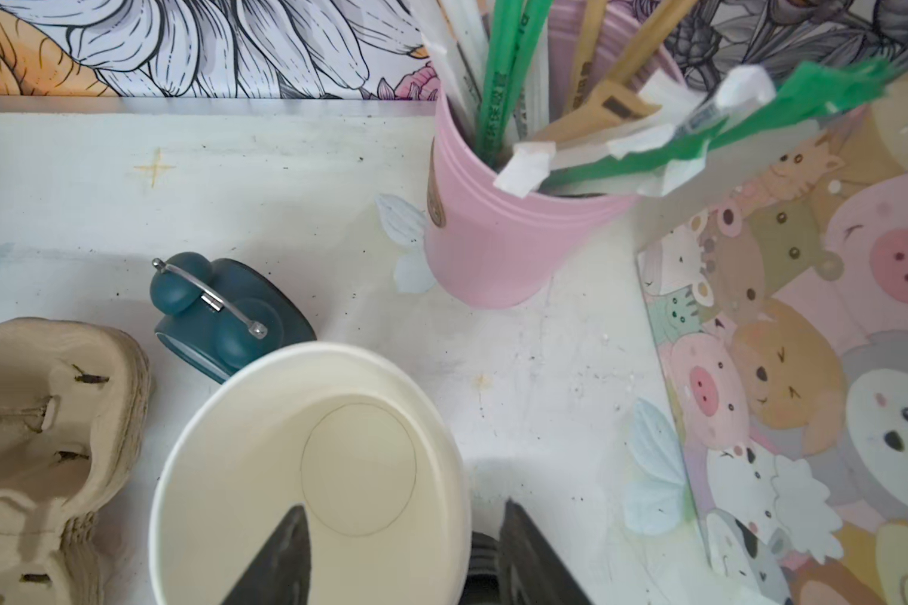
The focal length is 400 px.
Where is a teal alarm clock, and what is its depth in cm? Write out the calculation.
Position in the image: (231, 318)
Opposite edges: (156, 335), (270, 282)
Size in pixels = √((270 - 156)² + (335 - 282)²) = 126 px
Real size ≈ 6.8 cm
Distance = focal length × real size / size in pixels = 400 × 6.8 / 126 = 21.6 cm
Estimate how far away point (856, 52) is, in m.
0.328
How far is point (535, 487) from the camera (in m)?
0.277
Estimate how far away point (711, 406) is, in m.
0.253
